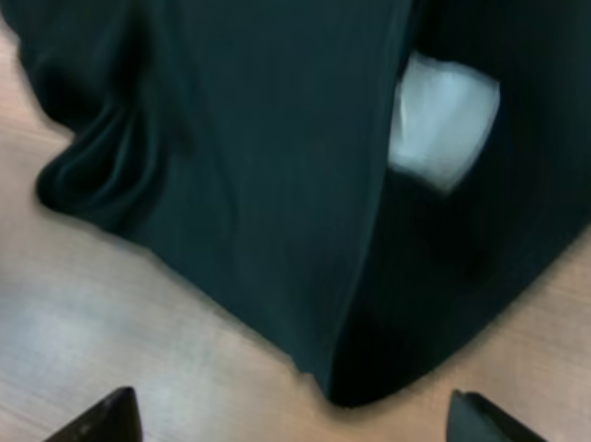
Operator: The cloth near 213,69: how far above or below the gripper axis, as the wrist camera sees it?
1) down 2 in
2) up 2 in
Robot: 2
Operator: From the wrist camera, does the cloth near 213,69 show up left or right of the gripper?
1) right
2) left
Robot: 2
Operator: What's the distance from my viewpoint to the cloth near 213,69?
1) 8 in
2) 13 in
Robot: 1
